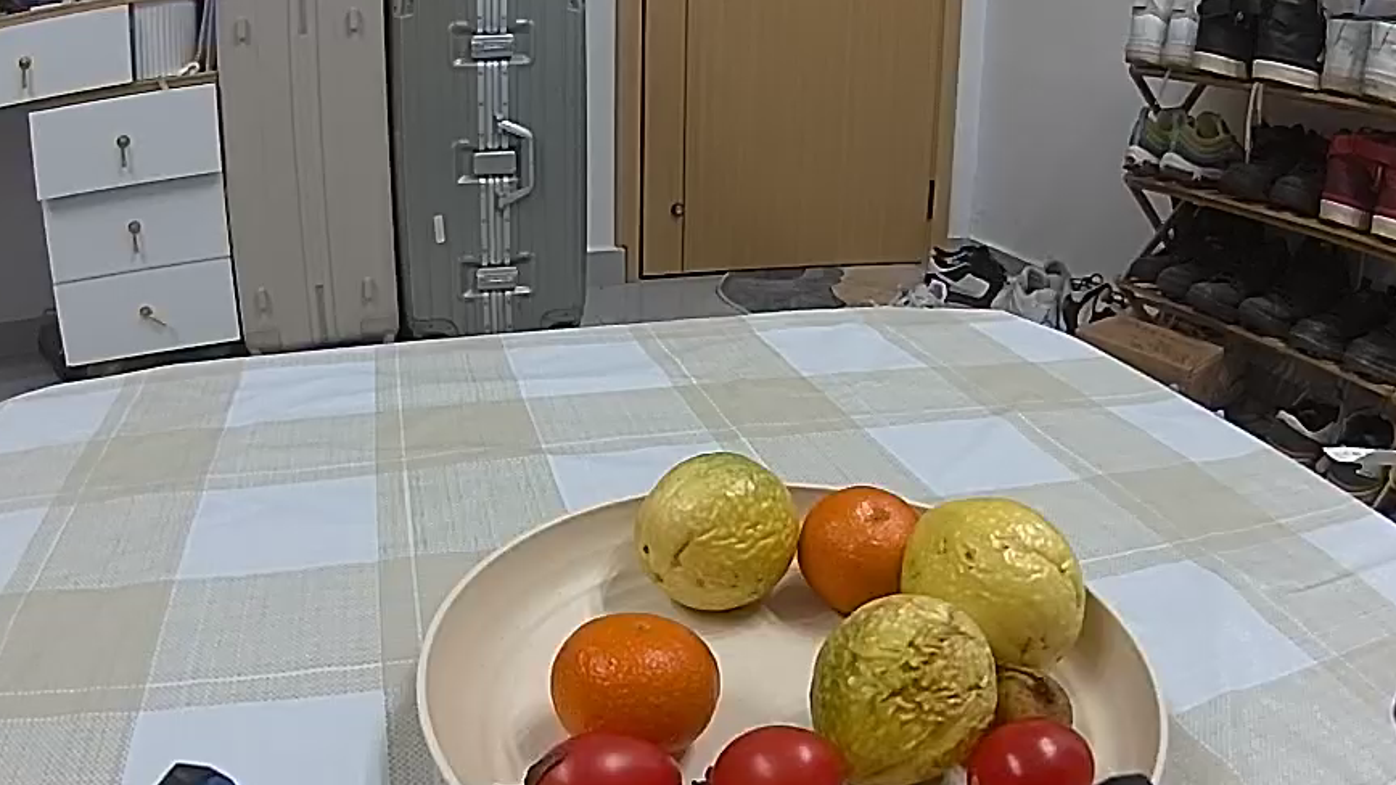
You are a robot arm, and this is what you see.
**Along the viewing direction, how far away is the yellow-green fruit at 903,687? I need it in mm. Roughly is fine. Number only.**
247

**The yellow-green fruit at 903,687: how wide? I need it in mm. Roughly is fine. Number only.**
50

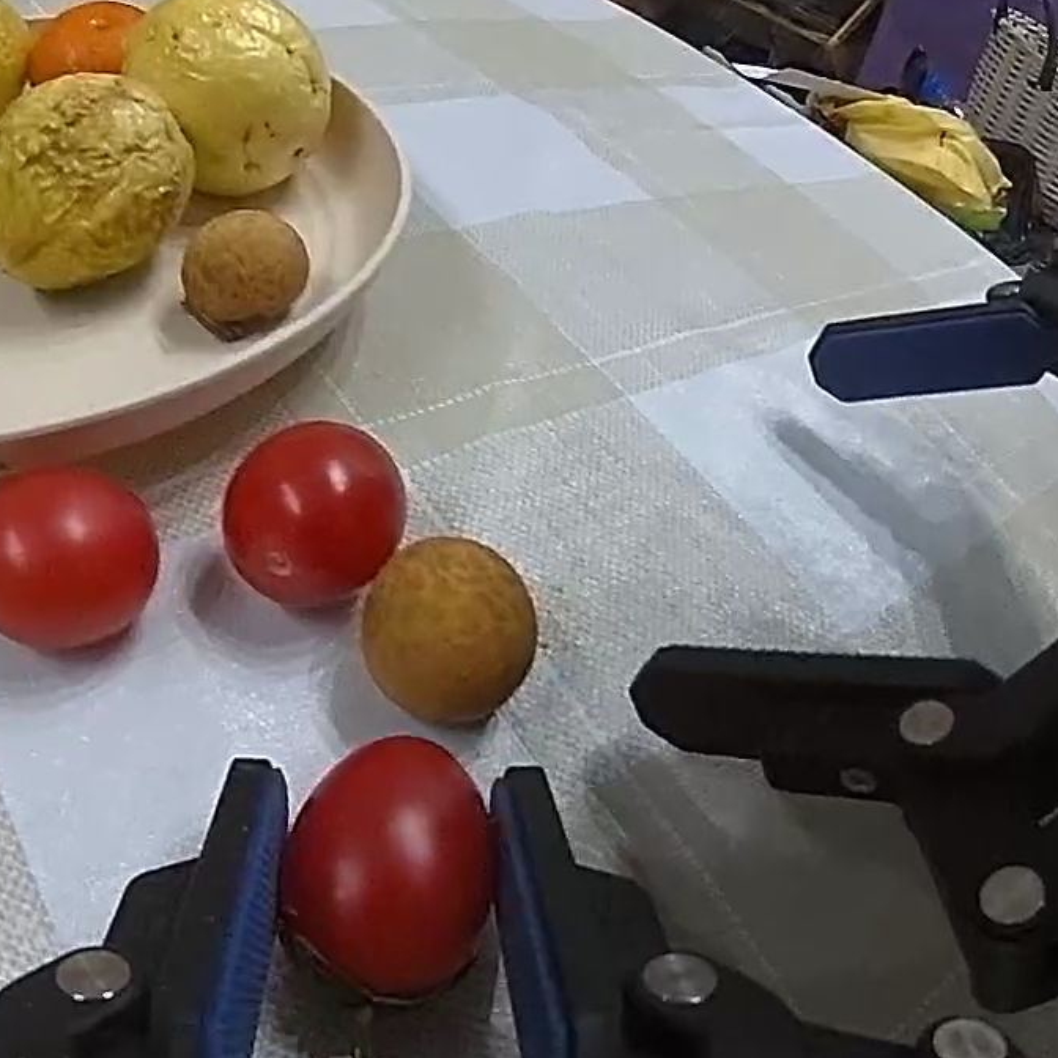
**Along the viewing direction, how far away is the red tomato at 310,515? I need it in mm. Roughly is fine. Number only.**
161

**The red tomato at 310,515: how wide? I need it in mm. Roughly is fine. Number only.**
32

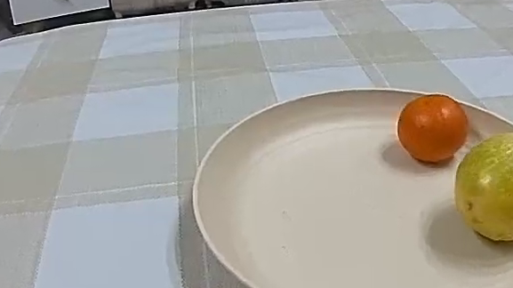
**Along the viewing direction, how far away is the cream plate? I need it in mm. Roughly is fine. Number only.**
308

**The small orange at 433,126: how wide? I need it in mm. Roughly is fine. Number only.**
47

